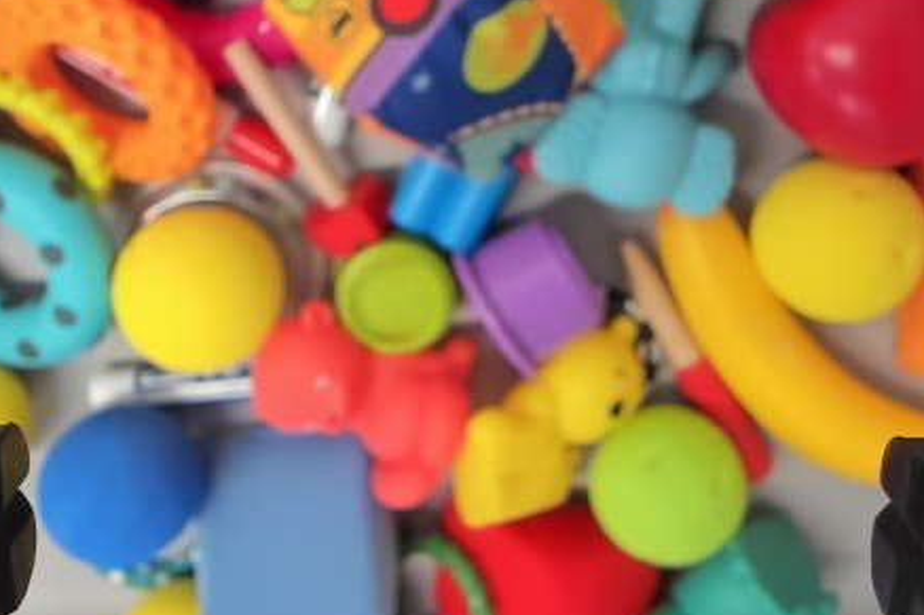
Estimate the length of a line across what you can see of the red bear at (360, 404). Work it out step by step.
Actual size ≈ 8.1 cm
Opposite edges: (253, 376), (462, 431)
Apparent size = √((462 − 253)² + (431 − 376)²) = 216 px
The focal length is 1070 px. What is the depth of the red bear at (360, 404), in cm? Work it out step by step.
Distance from the camera = focal length × actual size / apparent size = 1070 × 8.1 / 216 = 40.1 cm
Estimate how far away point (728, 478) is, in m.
0.41
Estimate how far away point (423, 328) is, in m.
0.41
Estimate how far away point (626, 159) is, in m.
0.38
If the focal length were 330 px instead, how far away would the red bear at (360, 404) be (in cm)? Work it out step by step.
Distance from the camera = focal length × actual size / apparent size = 330 × 8.1 / 216 = 12.4 cm
